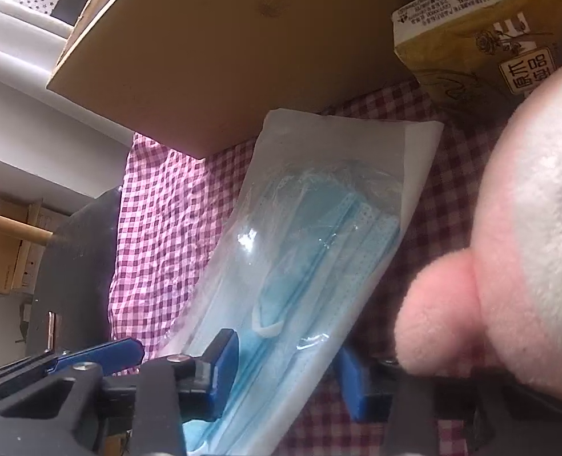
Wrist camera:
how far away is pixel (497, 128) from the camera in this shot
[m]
Its depth is about 0.149 m.
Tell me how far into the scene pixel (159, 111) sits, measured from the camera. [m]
Around 0.229 m.
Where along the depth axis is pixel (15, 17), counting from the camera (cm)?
Pixel (15, 17) sits about 96.9 cm away.
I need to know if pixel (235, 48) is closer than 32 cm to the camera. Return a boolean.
True
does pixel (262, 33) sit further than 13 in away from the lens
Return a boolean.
False
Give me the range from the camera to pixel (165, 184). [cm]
The camera is 30.1 cm from pixel (165, 184).
